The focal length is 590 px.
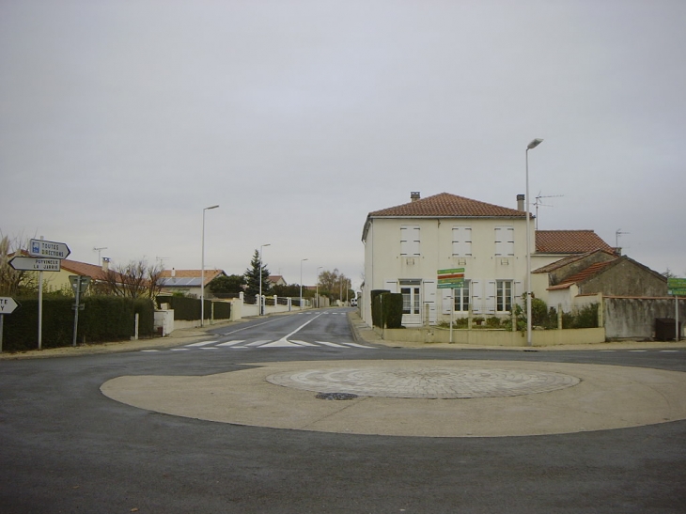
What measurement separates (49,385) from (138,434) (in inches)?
213

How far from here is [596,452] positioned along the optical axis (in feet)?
21.1

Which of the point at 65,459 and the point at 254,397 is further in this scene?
the point at 254,397

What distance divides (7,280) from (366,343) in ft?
50.4

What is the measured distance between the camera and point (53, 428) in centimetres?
755

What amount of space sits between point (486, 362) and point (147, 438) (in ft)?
37.0

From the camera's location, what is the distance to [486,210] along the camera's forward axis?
127 ft

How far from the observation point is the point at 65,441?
22.6 feet

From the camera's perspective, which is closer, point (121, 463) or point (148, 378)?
point (121, 463)

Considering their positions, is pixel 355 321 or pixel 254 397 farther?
pixel 355 321

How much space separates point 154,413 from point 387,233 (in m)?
30.1

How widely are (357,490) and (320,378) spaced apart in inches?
292

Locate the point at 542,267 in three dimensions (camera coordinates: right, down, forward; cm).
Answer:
(1272, 66, 3781)

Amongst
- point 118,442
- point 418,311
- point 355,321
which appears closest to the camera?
point 118,442

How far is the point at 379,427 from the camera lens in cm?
779

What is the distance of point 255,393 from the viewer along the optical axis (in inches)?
411

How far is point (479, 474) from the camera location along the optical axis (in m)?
5.64

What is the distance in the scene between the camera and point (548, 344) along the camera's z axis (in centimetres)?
2500

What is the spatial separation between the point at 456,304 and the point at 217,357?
21631 millimetres

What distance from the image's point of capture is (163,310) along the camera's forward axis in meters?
31.8

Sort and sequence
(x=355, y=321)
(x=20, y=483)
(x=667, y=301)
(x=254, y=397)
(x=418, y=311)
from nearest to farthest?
(x=20, y=483) → (x=254, y=397) → (x=667, y=301) → (x=418, y=311) → (x=355, y=321)

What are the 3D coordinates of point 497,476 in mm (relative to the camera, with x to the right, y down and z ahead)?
(1444, 2054, 5543)

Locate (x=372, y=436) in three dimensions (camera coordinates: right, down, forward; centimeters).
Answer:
(36, 221, 732)
